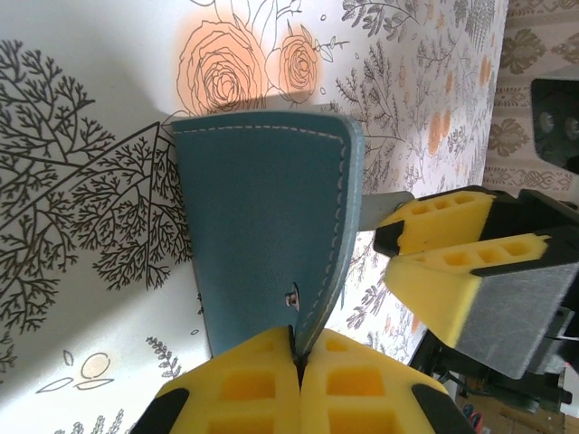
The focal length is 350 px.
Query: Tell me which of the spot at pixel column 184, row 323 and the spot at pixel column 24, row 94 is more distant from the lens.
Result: The spot at pixel column 184, row 323.
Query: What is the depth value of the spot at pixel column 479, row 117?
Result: 49.4 centimetres.
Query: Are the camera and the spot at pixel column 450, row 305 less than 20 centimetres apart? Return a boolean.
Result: True
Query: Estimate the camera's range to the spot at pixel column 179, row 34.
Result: 9.7 centimetres.
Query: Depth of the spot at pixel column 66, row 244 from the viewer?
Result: 8.3 centimetres.
